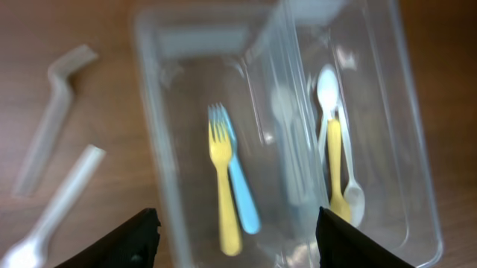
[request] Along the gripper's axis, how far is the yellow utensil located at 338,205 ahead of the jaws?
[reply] 17.7 cm
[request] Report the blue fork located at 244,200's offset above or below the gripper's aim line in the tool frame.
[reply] Down by 12.7 cm
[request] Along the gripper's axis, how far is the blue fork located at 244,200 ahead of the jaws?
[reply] 15.5 cm
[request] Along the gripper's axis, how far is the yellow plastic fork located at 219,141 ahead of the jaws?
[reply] 17.6 cm
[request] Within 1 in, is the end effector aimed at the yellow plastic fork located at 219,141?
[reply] No
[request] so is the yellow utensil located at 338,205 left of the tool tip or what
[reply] No
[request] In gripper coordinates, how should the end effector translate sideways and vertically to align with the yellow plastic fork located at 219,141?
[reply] Left by 2.2 cm and down by 5.7 cm
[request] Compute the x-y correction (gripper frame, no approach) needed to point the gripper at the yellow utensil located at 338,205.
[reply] Right by 13.3 cm and down by 15.4 cm
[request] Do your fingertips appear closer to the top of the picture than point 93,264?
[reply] Yes
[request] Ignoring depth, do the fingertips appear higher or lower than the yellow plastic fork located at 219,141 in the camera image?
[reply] Lower
